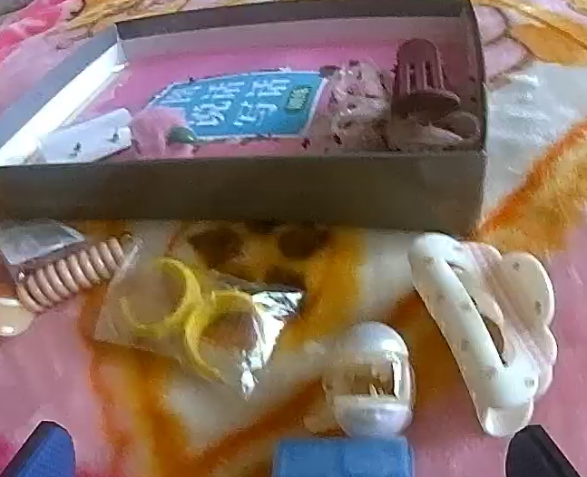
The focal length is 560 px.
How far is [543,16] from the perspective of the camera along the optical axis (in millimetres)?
418

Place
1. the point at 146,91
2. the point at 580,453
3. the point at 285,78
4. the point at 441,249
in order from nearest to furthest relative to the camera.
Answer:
the point at 580,453 < the point at 441,249 < the point at 285,78 < the point at 146,91

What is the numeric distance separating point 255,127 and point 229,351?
16.0 centimetres

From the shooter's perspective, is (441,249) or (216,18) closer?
(441,249)

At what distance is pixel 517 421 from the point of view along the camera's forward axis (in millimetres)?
171

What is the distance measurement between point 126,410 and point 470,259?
146mm

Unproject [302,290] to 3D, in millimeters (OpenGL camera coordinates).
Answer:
(4, -22, -236)

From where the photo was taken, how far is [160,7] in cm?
58.0

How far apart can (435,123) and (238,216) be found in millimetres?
103

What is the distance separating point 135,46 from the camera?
18.19 inches

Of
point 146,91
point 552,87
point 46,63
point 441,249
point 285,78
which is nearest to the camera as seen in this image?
point 441,249

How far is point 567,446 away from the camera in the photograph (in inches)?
6.37

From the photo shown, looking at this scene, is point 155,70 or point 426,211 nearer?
point 426,211

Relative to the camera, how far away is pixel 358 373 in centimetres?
17.4

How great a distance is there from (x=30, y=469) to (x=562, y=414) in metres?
0.165

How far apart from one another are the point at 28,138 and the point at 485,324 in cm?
33.0

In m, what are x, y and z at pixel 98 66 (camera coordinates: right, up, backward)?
(-0.163, 0.147, -0.437)

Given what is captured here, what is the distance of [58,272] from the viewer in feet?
0.807

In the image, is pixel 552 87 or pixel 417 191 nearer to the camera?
pixel 417 191

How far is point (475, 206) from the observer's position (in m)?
0.230

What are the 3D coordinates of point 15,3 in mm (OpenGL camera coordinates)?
(-520, 455, -896)

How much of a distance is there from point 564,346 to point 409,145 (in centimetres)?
11.1

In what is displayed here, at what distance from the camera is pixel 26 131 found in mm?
362
